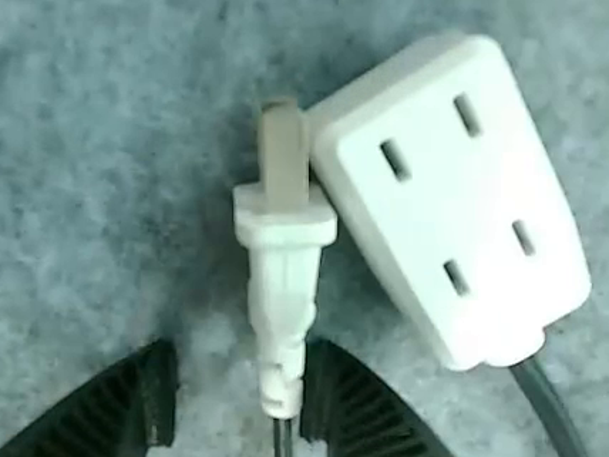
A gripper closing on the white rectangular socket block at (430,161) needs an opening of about 1 inch.
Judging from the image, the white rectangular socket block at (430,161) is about 2 inches long.
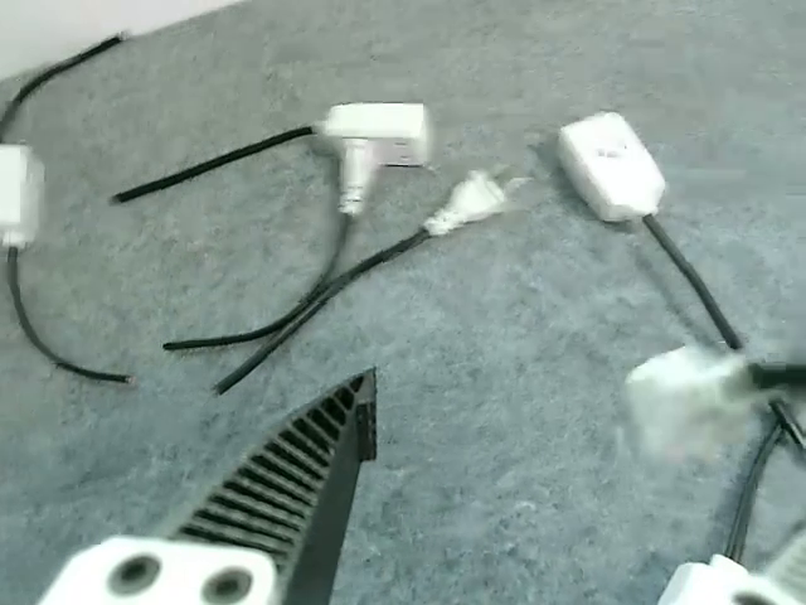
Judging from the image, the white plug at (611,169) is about 2 inches long.
